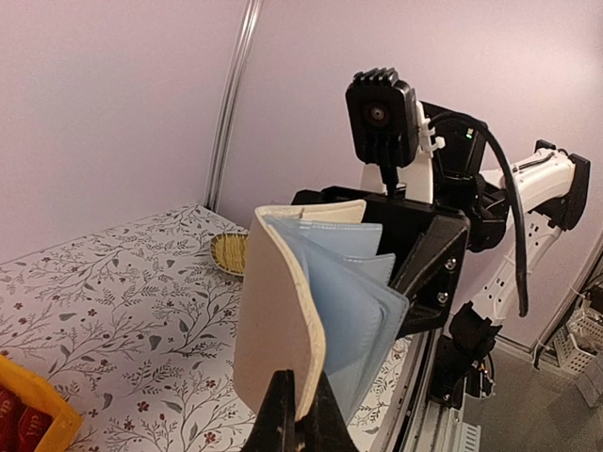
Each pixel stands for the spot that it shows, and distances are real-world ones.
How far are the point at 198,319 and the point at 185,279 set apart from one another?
4.61 inches

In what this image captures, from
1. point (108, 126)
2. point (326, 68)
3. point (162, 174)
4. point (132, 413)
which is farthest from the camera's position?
point (162, 174)

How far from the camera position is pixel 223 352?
0.468m

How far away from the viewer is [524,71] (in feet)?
1.676

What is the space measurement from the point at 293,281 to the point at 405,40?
28.25 inches

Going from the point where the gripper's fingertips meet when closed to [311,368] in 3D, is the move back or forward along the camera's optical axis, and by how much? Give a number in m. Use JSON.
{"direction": "back", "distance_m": 0.017}

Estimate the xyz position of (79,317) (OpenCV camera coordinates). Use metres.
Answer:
(-0.358, 0.158, 0.426)

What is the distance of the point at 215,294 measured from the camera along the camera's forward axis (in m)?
0.593

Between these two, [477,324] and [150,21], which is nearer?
[477,324]

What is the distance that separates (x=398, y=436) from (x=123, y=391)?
1.289 ft

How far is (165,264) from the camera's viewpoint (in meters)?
0.631

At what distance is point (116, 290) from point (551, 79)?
965 millimetres

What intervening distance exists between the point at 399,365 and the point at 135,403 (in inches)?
17.41

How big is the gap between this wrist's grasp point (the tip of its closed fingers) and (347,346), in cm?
2.0

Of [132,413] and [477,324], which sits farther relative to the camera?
[477,324]

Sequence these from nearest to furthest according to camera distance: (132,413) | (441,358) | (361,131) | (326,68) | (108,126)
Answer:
(361,131), (132,413), (441,358), (108,126), (326,68)

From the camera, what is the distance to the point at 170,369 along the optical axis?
407 millimetres

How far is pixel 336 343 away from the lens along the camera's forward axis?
10.0cm

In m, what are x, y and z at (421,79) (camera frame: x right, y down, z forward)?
(0.272, -0.314, 0.628)

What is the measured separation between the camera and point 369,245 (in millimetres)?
152

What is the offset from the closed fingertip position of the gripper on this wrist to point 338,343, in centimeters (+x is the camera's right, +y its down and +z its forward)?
(1.3, -1.2, 0.6)

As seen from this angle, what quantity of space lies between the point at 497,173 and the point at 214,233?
2.193ft

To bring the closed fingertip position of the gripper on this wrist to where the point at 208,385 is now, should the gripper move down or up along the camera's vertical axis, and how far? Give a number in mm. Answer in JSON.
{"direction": "down", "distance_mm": 180}

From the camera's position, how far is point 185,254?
684 millimetres

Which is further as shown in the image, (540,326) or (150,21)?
(540,326)

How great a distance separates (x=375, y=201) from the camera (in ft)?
0.622

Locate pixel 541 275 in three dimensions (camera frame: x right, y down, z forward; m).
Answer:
(0.562, 0.125, 0.591)
